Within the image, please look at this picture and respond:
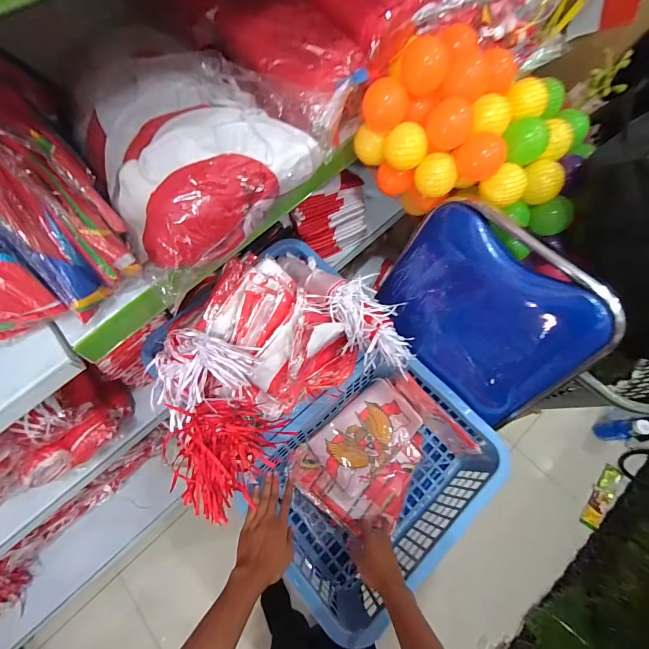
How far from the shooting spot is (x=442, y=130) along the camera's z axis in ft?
1.51

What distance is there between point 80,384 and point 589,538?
141.4cm

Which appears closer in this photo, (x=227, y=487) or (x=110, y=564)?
(x=227, y=487)

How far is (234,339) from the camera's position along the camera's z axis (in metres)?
0.59

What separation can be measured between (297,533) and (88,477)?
480mm

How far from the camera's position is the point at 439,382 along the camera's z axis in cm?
65.0

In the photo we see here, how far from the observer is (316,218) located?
757mm

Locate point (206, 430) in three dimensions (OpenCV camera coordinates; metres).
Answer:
(-0.167, 0.149, 0.471)

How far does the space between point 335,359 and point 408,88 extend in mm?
448

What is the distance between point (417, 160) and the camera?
485 mm

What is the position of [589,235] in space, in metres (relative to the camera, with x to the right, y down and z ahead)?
(0.381, -0.126, 0.496)

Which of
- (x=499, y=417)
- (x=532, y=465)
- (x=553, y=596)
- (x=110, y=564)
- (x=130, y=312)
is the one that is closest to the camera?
(x=130, y=312)

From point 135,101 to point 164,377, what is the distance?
375mm

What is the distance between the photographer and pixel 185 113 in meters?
0.44

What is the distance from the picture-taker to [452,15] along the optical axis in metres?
0.57

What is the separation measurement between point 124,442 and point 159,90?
665 millimetres

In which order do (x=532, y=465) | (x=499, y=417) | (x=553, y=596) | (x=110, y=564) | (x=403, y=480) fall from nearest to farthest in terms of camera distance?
(x=499, y=417) → (x=403, y=480) → (x=553, y=596) → (x=110, y=564) → (x=532, y=465)

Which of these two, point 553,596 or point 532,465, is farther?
point 532,465

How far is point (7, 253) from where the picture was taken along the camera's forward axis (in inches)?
15.48

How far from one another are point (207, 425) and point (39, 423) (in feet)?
1.23

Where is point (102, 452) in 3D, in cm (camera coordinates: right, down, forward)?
(-47.2, 27.4, 70.9)

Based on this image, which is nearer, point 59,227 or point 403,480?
point 59,227

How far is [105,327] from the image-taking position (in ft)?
1.55
